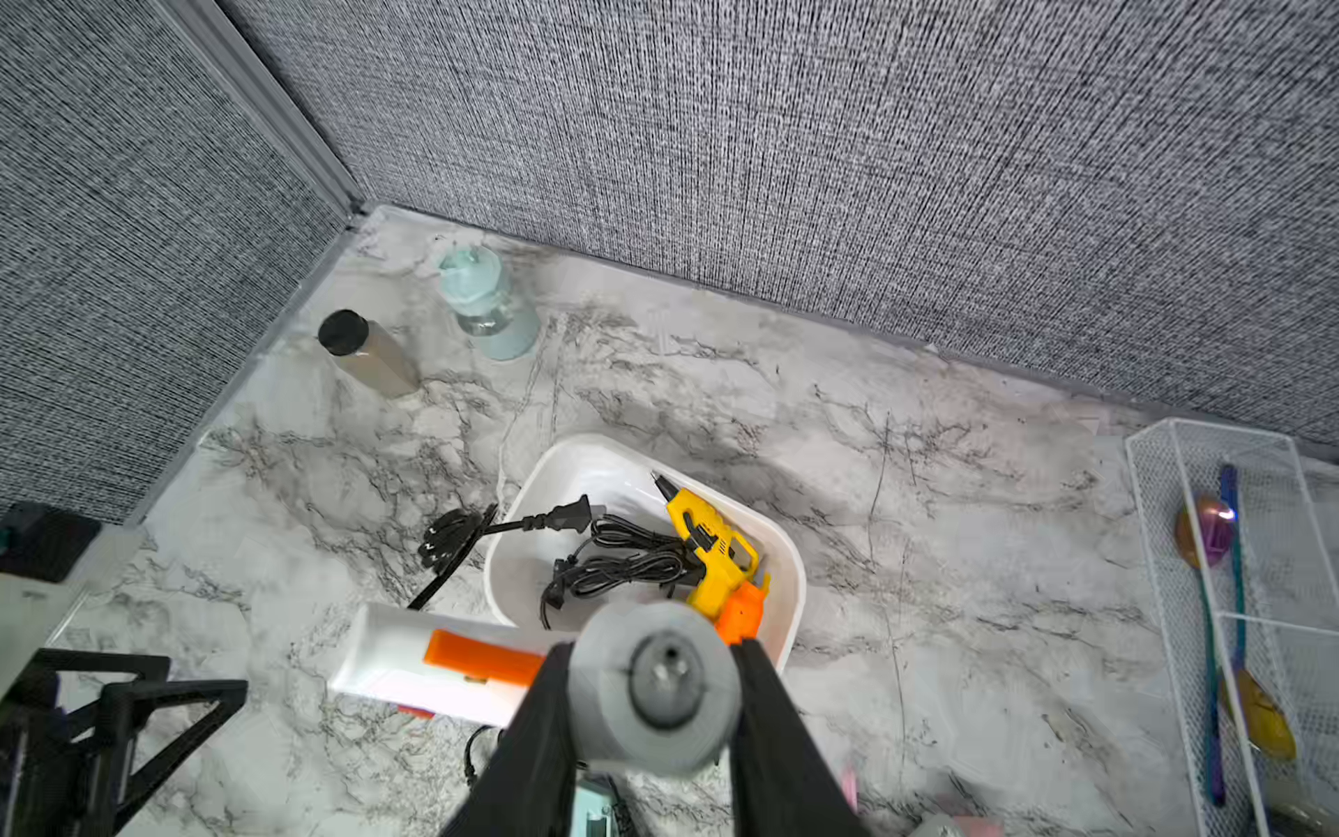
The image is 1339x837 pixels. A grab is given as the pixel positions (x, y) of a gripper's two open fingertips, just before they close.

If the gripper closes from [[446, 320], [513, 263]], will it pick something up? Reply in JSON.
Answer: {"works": true}

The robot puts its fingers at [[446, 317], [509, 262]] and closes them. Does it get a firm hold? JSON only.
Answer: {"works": true}

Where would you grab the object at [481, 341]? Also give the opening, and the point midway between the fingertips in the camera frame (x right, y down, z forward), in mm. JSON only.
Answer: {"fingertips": [[442, 315], [517, 268]], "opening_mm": 88, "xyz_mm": [-177, -110, 480]}

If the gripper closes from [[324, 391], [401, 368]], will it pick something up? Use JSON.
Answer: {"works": false, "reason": "slips"}

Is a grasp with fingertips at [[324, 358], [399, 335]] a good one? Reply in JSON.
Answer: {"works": true}

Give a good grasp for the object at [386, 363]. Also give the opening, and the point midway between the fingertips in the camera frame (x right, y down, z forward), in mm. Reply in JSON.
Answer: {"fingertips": [[333, 376], [389, 322]], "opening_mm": 73, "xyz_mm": [-297, -56, 478]}

